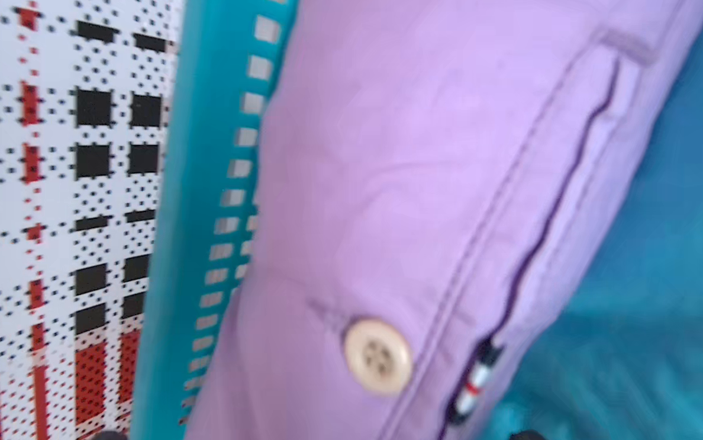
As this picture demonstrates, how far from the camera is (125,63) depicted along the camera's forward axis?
0.747 ft

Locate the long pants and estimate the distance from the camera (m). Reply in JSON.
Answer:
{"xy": [413, 174], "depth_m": 0.085}

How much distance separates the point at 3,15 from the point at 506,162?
23.2 cm

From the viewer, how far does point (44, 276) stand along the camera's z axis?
230 millimetres

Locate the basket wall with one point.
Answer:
[177,260]

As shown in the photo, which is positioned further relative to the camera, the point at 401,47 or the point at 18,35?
the point at 18,35

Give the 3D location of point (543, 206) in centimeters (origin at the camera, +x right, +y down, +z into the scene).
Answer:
(3.7, -0.2, 8.2)

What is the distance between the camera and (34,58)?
0.624ft

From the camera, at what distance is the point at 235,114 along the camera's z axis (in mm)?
123

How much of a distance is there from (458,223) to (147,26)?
9.25 inches

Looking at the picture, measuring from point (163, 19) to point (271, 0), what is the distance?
0.538 ft

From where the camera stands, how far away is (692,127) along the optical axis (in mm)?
91

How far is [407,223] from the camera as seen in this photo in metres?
0.09

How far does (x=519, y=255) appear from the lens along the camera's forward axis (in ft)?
0.27

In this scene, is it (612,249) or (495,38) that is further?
(612,249)

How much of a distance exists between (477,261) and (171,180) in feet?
0.31

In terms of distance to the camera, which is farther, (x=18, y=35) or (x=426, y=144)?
(x=18, y=35)

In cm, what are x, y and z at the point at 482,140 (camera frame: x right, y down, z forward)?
(2.5, -1.5, 8.2)

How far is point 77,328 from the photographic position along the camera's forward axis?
0.26 meters
